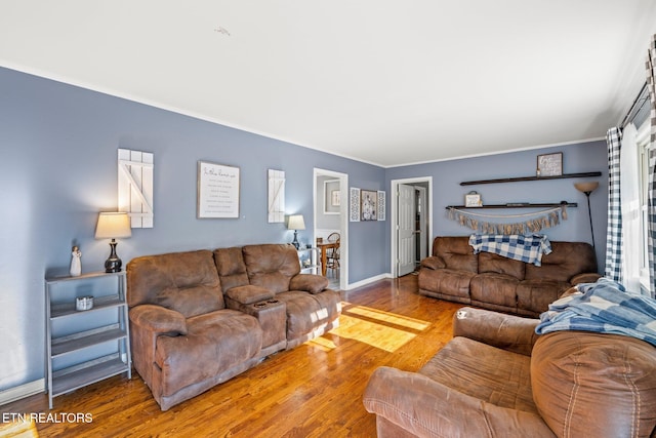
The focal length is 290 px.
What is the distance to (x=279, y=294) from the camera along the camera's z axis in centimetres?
333

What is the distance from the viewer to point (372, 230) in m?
5.91

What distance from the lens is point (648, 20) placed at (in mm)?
1662

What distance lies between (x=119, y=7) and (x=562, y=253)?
5.39 metres

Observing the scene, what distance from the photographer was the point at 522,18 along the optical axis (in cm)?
167

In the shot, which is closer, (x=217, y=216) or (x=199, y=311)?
(x=199, y=311)

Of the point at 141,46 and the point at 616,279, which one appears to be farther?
the point at 616,279

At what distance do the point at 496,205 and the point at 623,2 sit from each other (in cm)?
371

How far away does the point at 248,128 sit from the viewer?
3654 millimetres

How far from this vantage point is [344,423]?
6.31 feet

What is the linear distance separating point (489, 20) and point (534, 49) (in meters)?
0.56

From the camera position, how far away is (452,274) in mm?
4562

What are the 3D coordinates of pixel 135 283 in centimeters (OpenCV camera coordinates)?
(-165, 55, 249)

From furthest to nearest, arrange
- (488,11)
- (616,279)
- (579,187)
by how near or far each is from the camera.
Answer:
(579,187) > (616,279) > (488,11)

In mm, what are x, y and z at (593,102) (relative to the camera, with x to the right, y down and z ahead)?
(2613, -1148, 2852)

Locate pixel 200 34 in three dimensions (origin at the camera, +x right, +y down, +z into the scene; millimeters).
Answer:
(-795, -1149, 1808)

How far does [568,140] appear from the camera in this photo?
4.25m

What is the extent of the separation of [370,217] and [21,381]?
4.96 m

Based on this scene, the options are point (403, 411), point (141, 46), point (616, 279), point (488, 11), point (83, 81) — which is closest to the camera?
point (403, 411)

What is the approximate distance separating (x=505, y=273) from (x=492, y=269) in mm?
187

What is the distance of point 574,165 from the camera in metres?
4.33

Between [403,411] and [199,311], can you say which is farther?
[199,311]

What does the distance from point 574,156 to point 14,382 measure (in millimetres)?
6730
